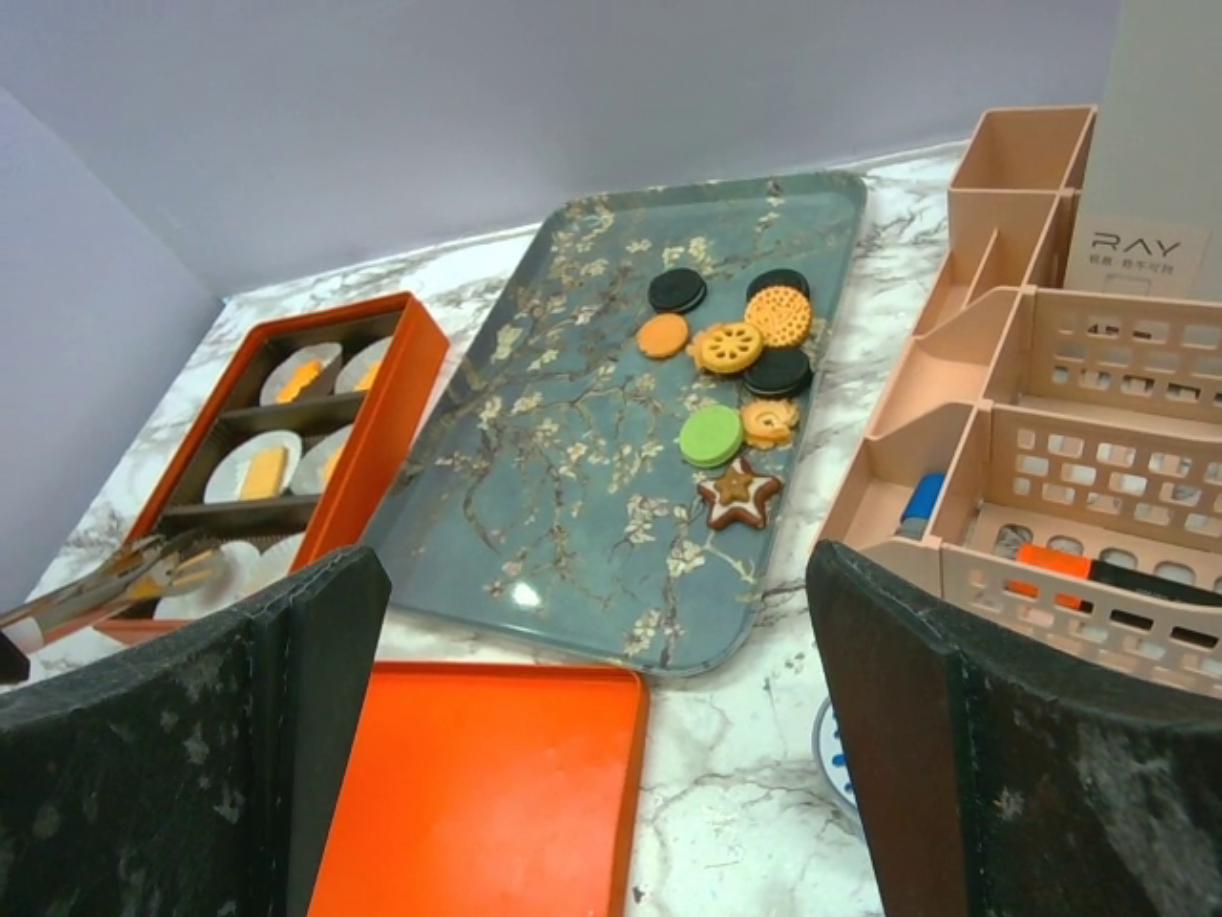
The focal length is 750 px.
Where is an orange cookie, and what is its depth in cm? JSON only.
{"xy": [663, 335], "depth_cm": 57.8}
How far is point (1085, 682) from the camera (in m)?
0.07
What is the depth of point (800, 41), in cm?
58.3
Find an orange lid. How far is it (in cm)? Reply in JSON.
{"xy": [489, 791], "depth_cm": 42.1}
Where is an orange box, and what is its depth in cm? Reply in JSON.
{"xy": [388, 411], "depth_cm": 60.1}
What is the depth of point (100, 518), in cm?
73.5
